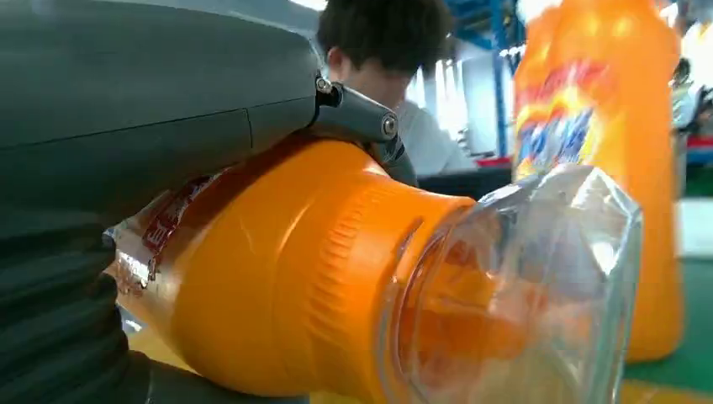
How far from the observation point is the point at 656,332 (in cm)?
22.1

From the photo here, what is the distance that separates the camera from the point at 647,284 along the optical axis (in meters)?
0.218

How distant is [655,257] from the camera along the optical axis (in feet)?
0.712
